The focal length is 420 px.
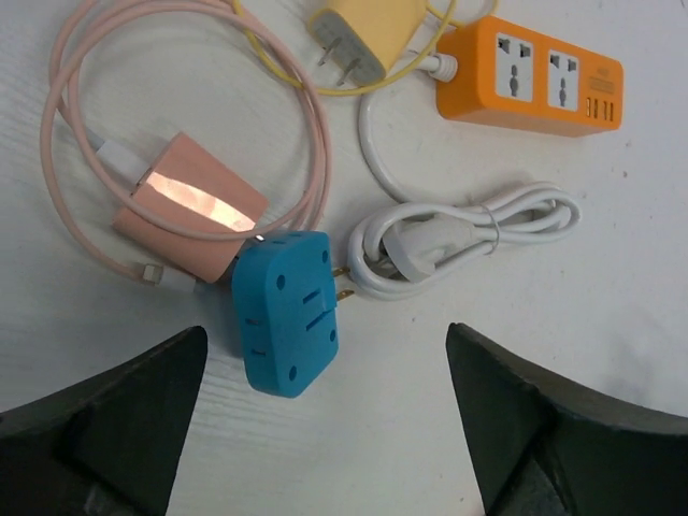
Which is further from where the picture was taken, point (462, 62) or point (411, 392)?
point (411, 392)

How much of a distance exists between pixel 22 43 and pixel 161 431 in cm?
13.8

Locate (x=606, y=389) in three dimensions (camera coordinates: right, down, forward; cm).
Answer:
(24.4, 12.2, 39.5)

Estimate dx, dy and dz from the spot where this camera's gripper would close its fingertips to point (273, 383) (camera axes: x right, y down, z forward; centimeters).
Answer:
(-2.2, 2.3, 1.6)

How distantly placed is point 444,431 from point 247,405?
142 mm

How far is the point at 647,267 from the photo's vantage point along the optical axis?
1.371ft

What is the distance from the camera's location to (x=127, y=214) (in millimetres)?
144

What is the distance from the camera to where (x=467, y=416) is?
0.125m

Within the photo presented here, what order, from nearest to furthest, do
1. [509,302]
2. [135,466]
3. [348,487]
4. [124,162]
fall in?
1. [135,466]
2. [124,162]
3. [348,487]
4. [509,302]

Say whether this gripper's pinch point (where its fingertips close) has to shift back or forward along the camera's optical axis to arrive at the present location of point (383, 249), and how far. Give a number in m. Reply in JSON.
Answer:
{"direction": "forward", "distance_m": 0.061}

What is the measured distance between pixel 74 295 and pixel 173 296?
0.035 metres

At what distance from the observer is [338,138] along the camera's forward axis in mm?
212

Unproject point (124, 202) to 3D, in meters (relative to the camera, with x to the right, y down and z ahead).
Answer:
(-0.078, -0.020, 0.142)

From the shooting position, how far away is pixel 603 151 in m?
0.353

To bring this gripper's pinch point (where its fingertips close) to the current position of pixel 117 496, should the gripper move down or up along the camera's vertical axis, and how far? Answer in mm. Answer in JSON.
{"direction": "down", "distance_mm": 26}

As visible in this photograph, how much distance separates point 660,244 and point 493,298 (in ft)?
0.875

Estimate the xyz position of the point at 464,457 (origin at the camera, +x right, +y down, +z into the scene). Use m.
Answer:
(0.079, 0.136, 0.290)

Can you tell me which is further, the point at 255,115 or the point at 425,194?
the point at 425,194

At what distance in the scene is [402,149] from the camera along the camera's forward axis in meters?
0.235

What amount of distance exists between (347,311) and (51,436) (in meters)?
0.163

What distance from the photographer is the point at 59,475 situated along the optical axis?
0.236 feet

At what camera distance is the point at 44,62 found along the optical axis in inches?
5.74

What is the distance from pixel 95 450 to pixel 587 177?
37.4 centimetres

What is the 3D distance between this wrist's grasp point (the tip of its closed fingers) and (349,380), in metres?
0.092

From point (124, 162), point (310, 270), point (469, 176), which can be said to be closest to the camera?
point (124, 162)

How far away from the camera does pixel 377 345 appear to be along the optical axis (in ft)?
0.783
